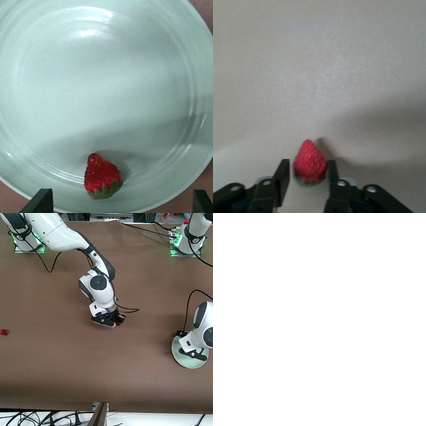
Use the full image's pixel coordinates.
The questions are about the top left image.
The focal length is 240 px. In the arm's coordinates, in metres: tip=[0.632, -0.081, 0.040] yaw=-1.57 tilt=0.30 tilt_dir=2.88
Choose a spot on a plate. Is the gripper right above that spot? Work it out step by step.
Plate: pixel (14, 78)
Spot straight below the gripper: (130, 161)
Offset right in the picture ≈ -0.087 m
Offset up in the picture ≈ 0.072 m
Picture right, in the arm's axes = (cos(yaw), sin(yaw)) = (cos(-1.57), sin(-1.57)) = (0.001, -1.000)
Picture up, in the arm's axes = (-sin(yaw), cos(yaw)) = (1.000, 0.001)
Move = offset right * picture right + offset up * picture up = -0.087 * (0.001, -1.000) + 0.072 * (1.000, 0.001) = (0.072, 0.087) m
Goal = tip + move = (0.632, -0.081) + (0.072, 0.087) = (0.704, 0.006) m
Length of the move = sqrt(0.072^2 + 0.087^2) = 0.113 m
Lined up (within 0.02 m)? 0.113 >= 0.02, so no
